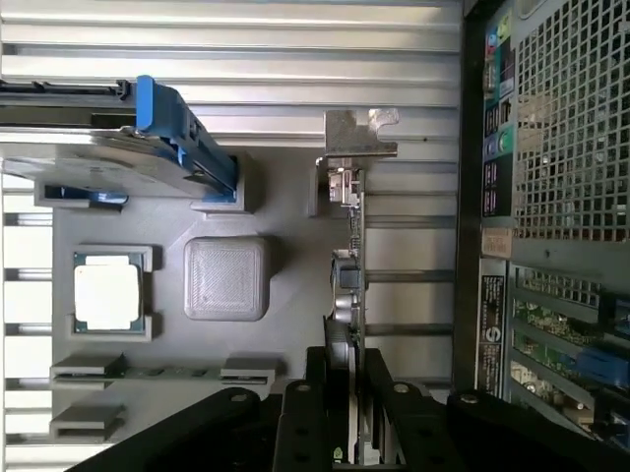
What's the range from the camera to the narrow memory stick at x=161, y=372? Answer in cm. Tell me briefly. The narrow memory stick at x=161, y=372 sits 26.1 cm from the camera.
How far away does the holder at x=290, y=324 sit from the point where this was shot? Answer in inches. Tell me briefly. The depth of the holder at x=290, y=324 is 10.7 in.
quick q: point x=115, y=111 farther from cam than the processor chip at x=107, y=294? No.
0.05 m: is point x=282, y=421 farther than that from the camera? Yes.
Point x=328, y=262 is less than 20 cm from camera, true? No.
